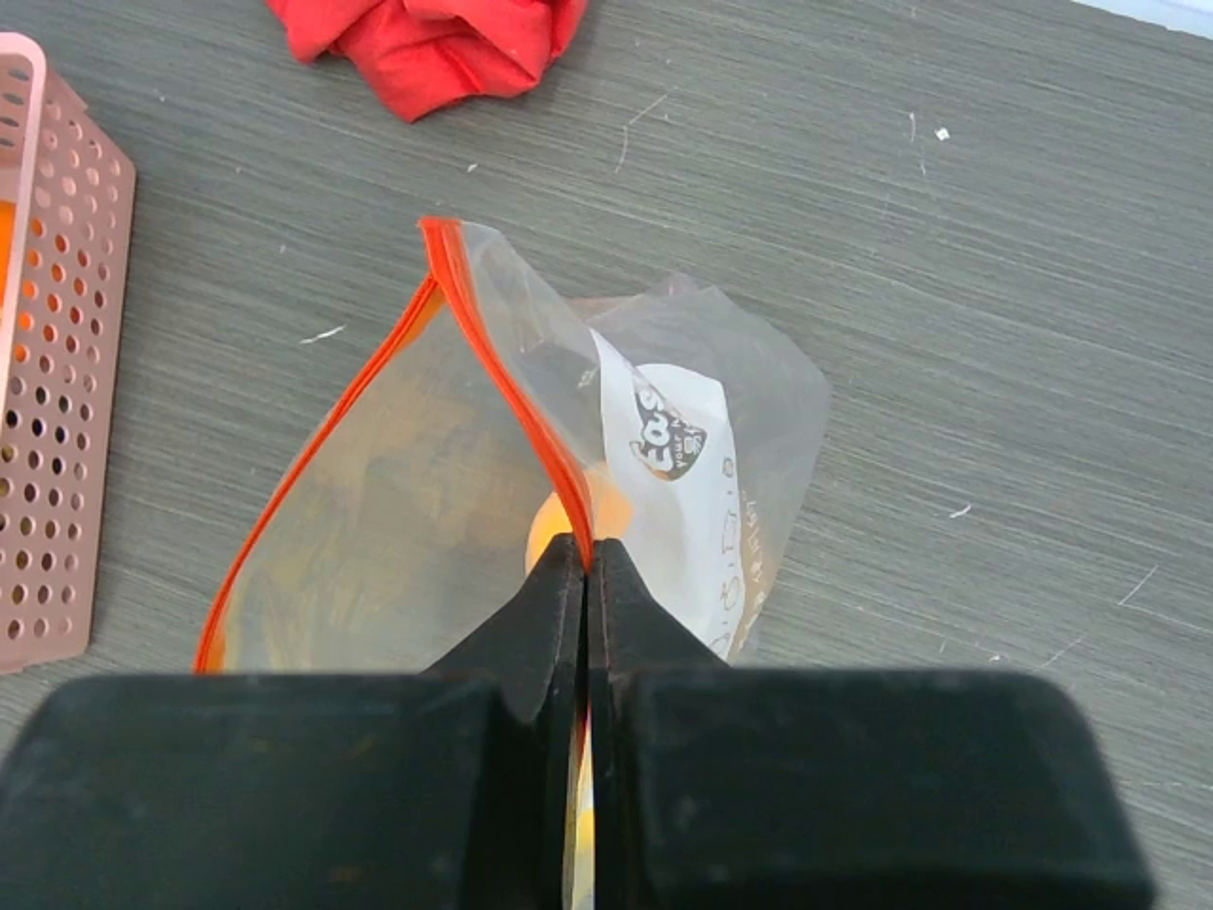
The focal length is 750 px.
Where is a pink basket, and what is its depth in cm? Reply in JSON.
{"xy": [65, 179], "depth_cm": 34.7}
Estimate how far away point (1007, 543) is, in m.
0.371
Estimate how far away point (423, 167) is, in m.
0.412
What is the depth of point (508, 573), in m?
0.373
